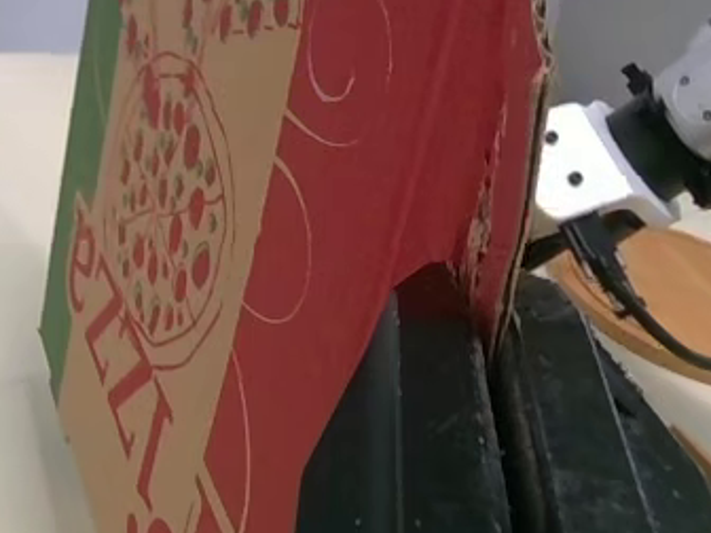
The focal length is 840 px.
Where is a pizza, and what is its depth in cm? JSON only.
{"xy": [170, 225], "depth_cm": 19.2}
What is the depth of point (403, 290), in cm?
8.6
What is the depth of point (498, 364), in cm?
7.5
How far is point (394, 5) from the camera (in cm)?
11.8
